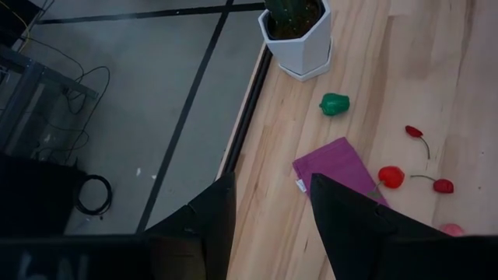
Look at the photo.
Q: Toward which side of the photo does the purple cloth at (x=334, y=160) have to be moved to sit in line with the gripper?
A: left
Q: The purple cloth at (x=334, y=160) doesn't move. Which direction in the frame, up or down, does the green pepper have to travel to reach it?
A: down
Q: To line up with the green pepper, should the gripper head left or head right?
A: right
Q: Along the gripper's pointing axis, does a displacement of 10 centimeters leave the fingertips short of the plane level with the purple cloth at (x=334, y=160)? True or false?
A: true
